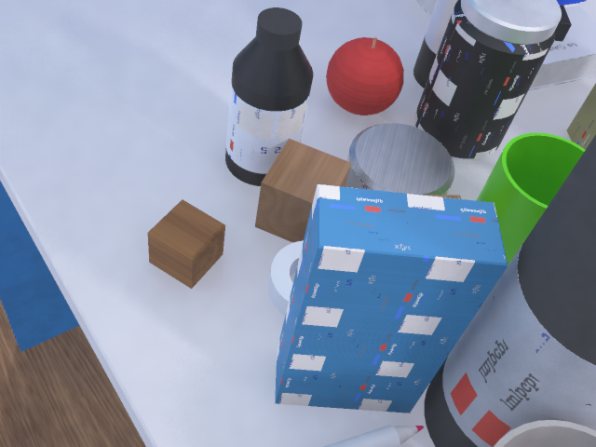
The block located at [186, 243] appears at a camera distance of 445 mm.
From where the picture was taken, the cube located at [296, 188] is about 471 mm away.
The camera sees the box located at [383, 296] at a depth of 324 mm.
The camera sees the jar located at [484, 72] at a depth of 510 mm.
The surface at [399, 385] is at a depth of 400 mm.
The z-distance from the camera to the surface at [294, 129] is 498 mm.
